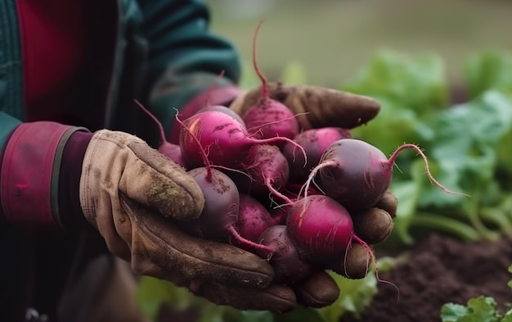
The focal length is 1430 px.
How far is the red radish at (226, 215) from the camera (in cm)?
97.9
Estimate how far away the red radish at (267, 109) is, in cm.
107.3
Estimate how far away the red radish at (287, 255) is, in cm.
99.3
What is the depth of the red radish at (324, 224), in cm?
98.2
